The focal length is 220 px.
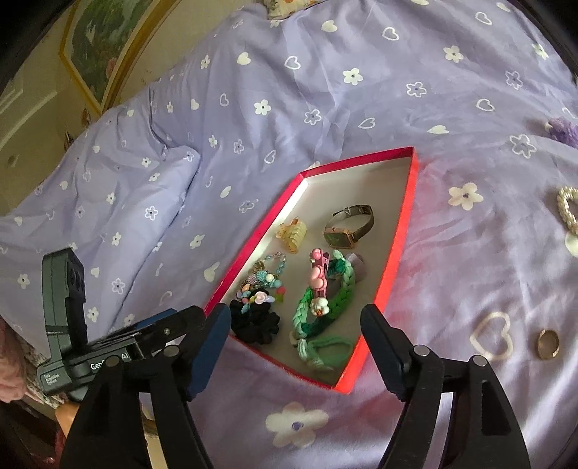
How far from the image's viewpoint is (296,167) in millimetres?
434

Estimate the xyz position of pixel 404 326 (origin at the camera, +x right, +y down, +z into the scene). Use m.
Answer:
(0.084, 0.059, 0.146)

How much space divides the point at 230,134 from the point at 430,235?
597 mm

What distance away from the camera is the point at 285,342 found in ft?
0.64

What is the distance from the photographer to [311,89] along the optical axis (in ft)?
1.35

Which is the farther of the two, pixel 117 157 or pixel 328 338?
pixel 117 157

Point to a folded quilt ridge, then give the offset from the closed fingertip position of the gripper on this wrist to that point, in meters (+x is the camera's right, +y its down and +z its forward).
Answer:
[145,187], offset (-0.493, -0.236, 0.471)

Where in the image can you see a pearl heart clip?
(567, 208)

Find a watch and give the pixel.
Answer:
(346,228)

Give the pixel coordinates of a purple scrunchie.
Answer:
(564, 129)

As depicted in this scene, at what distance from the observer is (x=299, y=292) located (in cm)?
23.4

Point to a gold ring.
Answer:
(547, 343)

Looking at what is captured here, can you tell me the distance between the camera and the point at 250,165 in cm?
53.7

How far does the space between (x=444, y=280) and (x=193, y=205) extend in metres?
0.65

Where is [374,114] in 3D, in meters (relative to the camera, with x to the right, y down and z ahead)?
(0.159, -0.262, 0.360)

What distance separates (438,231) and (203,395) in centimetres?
28.7

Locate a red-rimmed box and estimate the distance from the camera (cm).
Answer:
[396,231], 17.1 cm

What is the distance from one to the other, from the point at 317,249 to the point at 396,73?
438mm

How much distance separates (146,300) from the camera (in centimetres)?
41.9

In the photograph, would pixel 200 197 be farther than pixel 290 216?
Yes

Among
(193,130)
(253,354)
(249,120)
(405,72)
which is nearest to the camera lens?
(253,354)

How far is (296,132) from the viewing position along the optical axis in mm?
468

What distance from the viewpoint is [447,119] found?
0.845 ft
